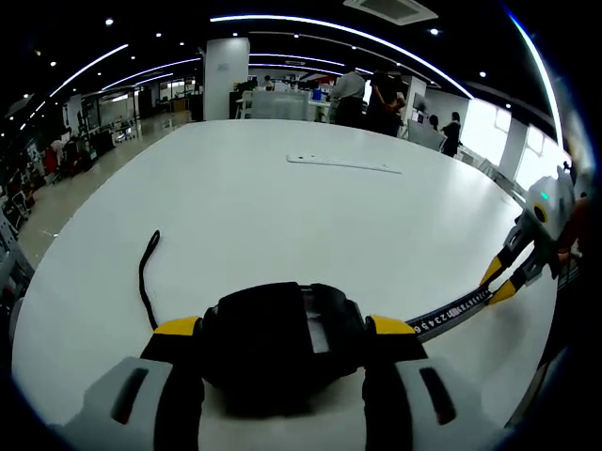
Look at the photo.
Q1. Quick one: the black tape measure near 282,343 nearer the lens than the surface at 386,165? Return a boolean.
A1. true

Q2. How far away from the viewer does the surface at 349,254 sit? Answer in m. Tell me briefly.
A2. The surface at 349,254 appears at a camera distance of 0.208 m.

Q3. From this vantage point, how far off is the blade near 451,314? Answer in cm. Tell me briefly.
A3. The depth of the blade near 451,314 is 13.7 cm.

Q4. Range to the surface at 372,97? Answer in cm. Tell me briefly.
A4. In this image, the depth of the surface at 372,97 is roughly 211.7 cm.

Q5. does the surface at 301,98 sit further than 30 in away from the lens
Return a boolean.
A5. true

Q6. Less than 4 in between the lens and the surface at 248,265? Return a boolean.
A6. false

